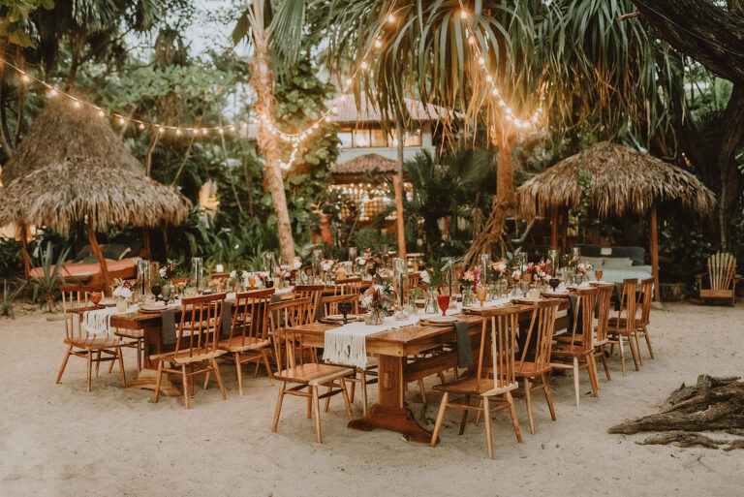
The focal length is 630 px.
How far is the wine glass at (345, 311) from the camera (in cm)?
468.8
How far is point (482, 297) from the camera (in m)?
4.816
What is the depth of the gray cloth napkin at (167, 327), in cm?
485.5
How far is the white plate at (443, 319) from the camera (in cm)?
415.2
